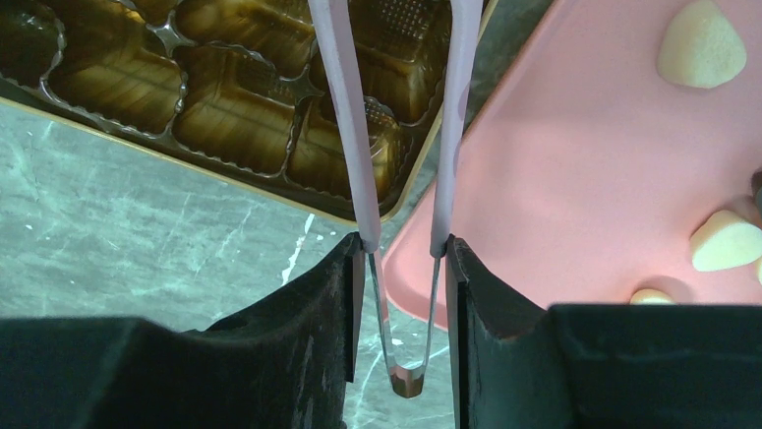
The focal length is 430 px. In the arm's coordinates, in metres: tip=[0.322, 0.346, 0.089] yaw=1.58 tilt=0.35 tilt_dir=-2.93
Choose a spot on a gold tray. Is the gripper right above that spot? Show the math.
Gold tray: pixel (102, 23)
Spot straight below the gripper: (425, 153)
Error right in the image ~ -0.122 m
Error up in the image ~ 0.066 m
Image right, in the arm's axes = (cos(yaw), sin(yaw)) = (cos(1.58), sin(1.58)) = (-0.009, 1.000)
Image up, in the arm's axes = (-sin(yaw), cos(yaw)) = (-1.000, -0.009)
Move = error right * image right + error up * image up = -0.122 * (-0.009, 1.000) + 0.066 * (-1.000, -0.009) = (-0.065, -0.123) m
New position = tip + move = (0.322, 0.346) + (-0.065, -0.123) = (0.257, 0.223) m
Length of the move = sqrt((-0.065)**2 + (-0.123)**2) = 0.139 m
Lined up (within 0.02 m)? 0.139 >= 0.02, so no
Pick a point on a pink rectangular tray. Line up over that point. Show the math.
Pink rectangular tray: pixel (609, 153)
Spot straight below the gripper: (425, 153)
Error right in the image ~ 0.090 m
Error up in the image ~ 0.003 m
Image right, in the arm's axes = (cos(yaw), sin(yaw)) = (cos(1.58), sin(1.58)) = (-0.009, 1.000)
Image up, in the arm's axes = (-sin(yaw), cos(yaw)) = (-1.000, -0.009)
Move = error right * image right + error up * image up = 0.090 * (-0.009, 1.000) + 0.003 * (-1.000, -0.009) = (-0.004, 0.090) m
New position = tip + move = (0.322, 0.346) + (-0.004, 0.090) = (0.318, 0.436) m
Length of the move = sqrt((-0.004)**2 + 0.090**2) = 0.090 m
Lined up to begin with (within 0.02 m)? 0.090 >= 0.02, so no
